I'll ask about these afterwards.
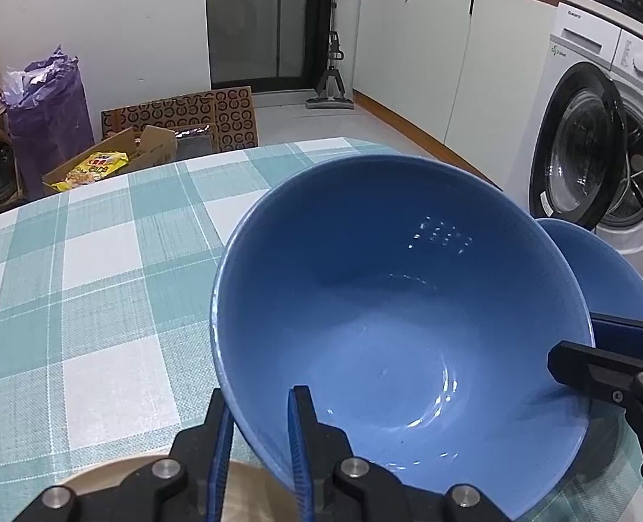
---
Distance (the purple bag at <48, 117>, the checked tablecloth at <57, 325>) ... 66 cm
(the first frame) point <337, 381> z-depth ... 18 cm
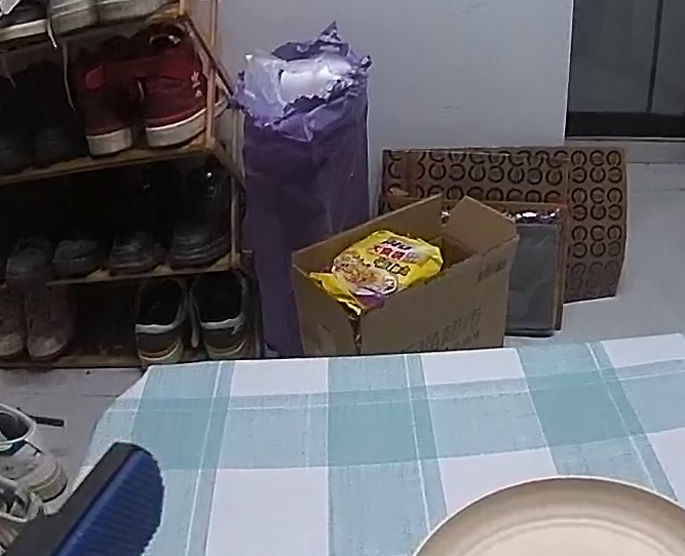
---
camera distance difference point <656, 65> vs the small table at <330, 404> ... 125 cm
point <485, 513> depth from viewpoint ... 34 cm
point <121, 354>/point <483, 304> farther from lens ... point <121, 354>
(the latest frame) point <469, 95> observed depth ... 114 cm
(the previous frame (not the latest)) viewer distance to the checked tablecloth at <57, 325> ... 22 cm
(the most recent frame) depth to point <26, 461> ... 84 cm
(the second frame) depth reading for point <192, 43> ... 91 cm
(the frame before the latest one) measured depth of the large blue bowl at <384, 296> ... 21 cm
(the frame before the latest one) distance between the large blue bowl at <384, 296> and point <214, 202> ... 23 cm
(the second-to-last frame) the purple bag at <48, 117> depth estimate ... 60 cm
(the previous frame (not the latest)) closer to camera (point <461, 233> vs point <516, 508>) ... point <516, 508>
